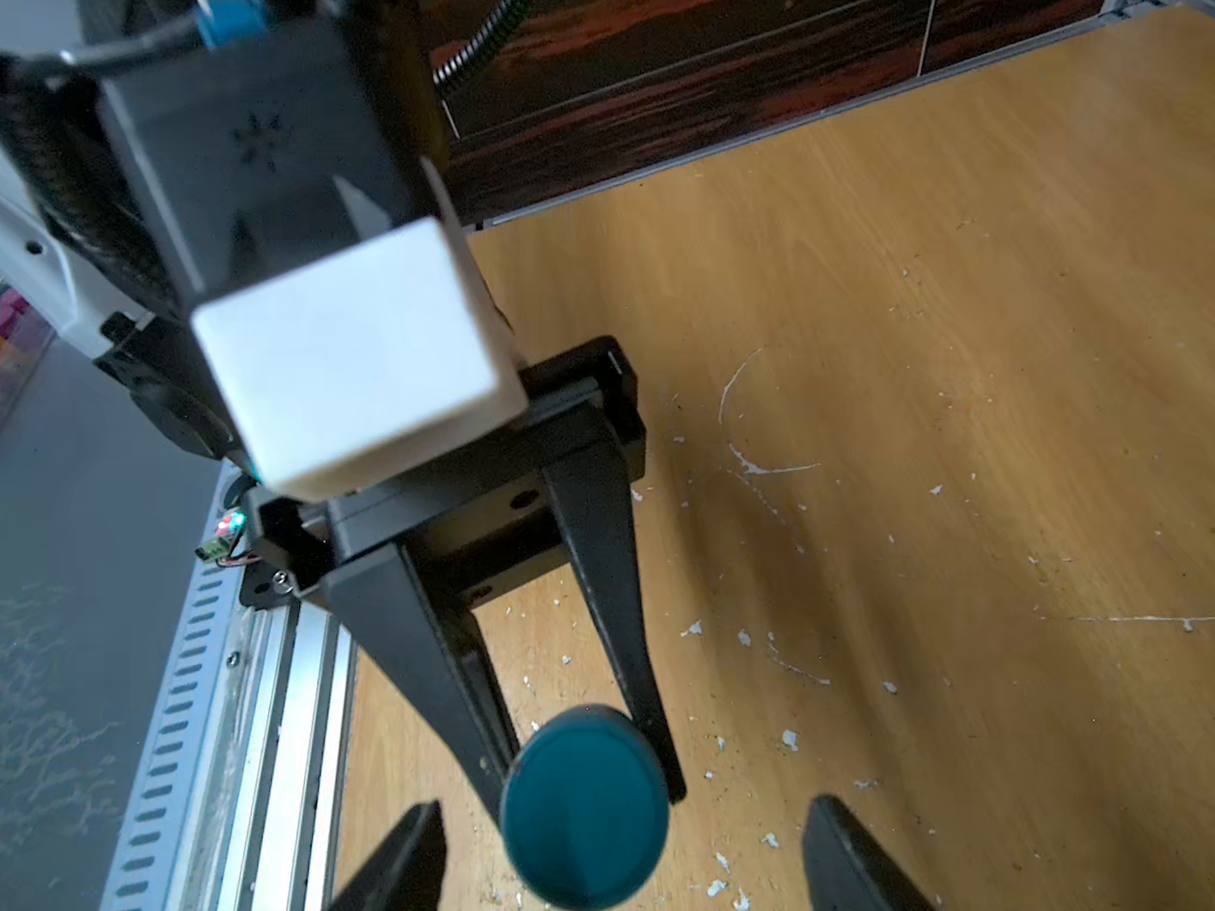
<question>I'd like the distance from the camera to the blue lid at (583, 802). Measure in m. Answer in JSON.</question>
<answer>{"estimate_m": 0.107}</answer>
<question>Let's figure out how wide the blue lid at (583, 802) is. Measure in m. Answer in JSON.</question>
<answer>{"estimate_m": 0.032}</answer>
